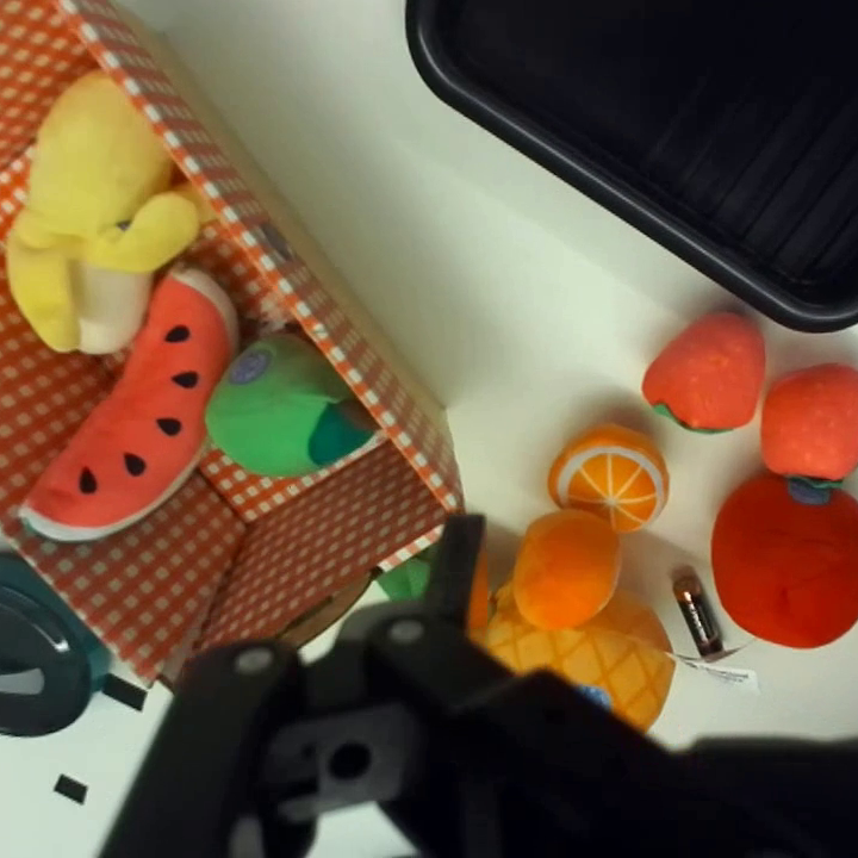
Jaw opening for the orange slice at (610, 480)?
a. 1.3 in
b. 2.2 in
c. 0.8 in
b
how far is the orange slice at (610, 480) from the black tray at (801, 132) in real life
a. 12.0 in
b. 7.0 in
b
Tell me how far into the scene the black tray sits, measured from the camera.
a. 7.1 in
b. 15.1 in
b
